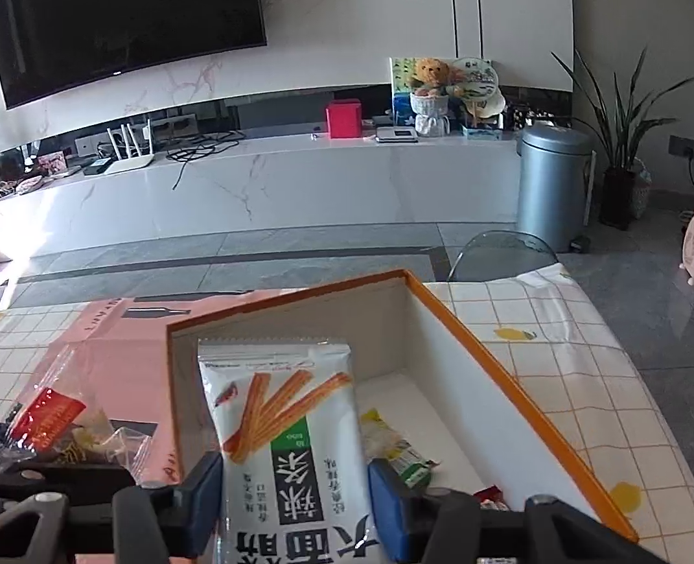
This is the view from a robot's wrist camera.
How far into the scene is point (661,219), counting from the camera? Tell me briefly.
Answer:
Depth: 1.8 m.
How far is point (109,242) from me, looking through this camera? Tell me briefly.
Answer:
It's roughly 1.8 m from the lens.
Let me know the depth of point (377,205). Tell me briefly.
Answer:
Depth: 1.7 m.
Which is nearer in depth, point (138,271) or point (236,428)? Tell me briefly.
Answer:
Closer: point (236,428)
